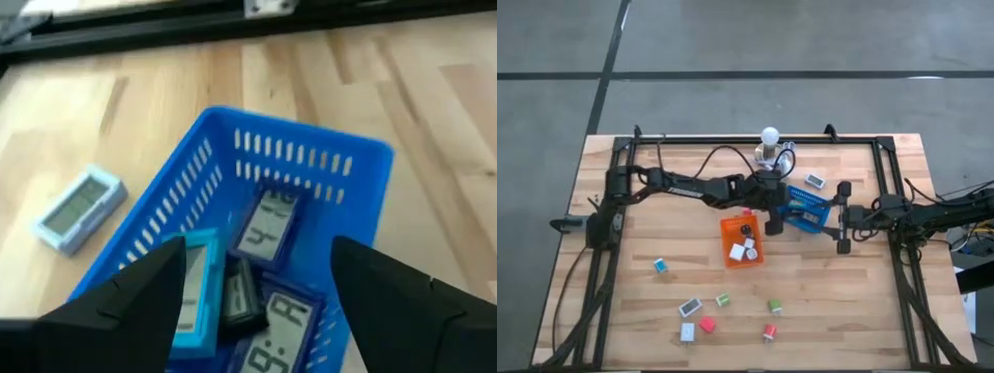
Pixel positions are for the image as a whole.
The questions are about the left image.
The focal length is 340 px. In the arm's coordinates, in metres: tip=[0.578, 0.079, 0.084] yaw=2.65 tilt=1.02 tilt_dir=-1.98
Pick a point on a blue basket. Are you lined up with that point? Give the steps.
Blue basket: at (311, 167)
Going straight down, the gripper lands at: (271, 319)
Error right in the image ≈ 0.031 m
Error up in the image ≈ 0.085 m
Image right, in the arm's axes = (cos(yaw), sin(yaw)) = (cos(2.65), sin(2.65)) = (-0.882, 0.472)
Image up, in the arm's axes = (-sin(yaw), cos(yaw)) = (-0.472, -0.882)
Move = error right * image right + error up * image up = 0.031 * (-0.882, 0.472) + 0.085 * (-0.472, -0.882) = (-0.067, -0.060) m
Goal = tip + move = (0.578, 0.079) + (-0.067, -0.060) = (0.511, 0.019) m
Distance to move = sqrt((-0.067)^2 + (-0.060)^2) = 0.090 m
Lined up (within 0.02 m)? 0.090 >= 0.02, so no
